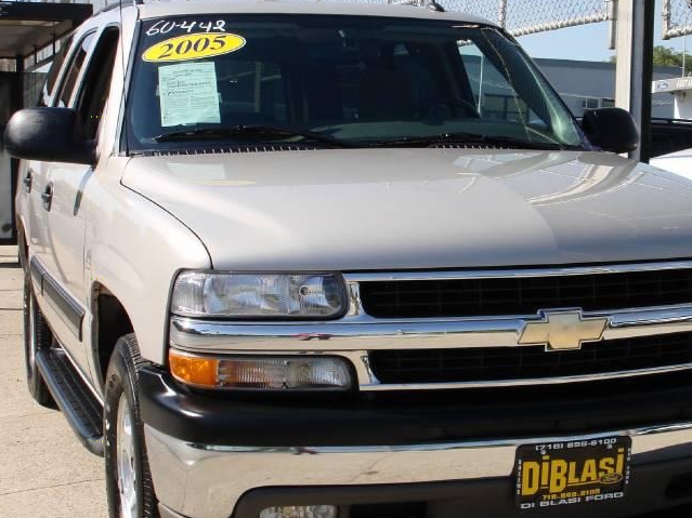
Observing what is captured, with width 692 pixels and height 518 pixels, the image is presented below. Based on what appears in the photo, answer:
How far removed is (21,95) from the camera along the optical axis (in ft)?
42.0

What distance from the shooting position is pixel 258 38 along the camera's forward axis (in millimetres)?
4860

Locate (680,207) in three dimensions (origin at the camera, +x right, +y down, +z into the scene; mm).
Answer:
(1027, -161, 3797)

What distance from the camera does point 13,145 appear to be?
4.55m

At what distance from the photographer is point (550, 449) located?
3.28 meters

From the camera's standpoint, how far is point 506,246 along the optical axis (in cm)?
334

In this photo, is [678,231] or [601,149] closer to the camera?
[678,231]

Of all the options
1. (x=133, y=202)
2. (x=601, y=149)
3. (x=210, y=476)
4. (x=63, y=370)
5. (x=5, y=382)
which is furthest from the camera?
(x=5, y=382)

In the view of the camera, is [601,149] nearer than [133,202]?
No

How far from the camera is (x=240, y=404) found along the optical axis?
323 cm

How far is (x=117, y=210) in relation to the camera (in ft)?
13.2

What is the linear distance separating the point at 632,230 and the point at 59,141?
2110 millimetres

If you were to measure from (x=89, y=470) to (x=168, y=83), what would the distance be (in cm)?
184

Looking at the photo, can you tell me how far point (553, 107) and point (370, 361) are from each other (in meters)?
2.26

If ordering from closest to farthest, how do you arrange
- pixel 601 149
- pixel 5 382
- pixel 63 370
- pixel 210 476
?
pixel 210 476 → pixel 601 149 → pixel 63 370 → pixel 5 382

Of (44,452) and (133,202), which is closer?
(133,202)

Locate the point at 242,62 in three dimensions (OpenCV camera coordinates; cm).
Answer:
(-38, -73, 471)

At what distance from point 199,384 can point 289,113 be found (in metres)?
1.58

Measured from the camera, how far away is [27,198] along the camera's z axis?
6688mm

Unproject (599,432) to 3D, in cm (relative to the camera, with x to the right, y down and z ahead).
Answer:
(68, 47, 333)

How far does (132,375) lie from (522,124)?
2055 millimetres

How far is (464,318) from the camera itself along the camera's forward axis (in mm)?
3290

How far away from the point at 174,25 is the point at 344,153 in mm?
1012
